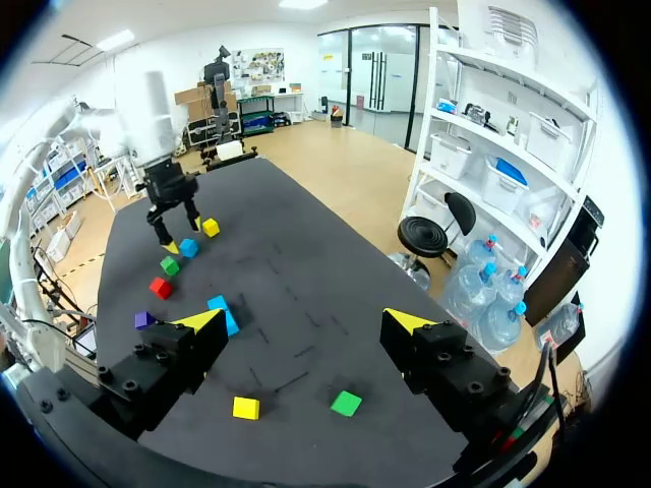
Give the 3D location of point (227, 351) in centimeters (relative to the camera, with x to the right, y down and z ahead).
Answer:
(-13.7, 18.6, 29.5)

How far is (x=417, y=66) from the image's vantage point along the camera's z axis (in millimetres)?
2073

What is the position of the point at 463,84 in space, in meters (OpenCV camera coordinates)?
(1.146, -1.151, 0.999)

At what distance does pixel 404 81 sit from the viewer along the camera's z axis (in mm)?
2422

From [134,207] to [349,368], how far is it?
0.85 m

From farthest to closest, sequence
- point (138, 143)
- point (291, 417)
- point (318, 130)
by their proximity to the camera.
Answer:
point (318, 130) > point (138, 143) > point (291, 417)

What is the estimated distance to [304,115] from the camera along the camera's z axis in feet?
13.91

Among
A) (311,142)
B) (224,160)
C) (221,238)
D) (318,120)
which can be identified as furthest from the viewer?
(318,120)

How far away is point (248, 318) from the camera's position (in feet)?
1.13

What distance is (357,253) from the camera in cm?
46.1

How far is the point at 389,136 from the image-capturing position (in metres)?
3.25

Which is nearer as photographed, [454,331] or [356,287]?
[454,331]

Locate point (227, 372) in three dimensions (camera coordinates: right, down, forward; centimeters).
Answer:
(-13.2, 21.2, 26.8)

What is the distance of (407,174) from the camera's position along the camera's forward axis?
240.5 cm

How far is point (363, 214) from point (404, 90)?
7.820 ft

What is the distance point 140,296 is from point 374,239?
1517 millimetres

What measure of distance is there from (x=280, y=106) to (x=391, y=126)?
234.5 cm

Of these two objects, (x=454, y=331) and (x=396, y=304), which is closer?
(x=454, y=331)

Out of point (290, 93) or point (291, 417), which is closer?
point (291, 417)

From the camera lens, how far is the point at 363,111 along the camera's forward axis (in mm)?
3397

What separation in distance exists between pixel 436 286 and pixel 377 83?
3.31 metres

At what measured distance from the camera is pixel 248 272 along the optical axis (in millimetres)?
420

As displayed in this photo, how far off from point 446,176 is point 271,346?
1.39 m
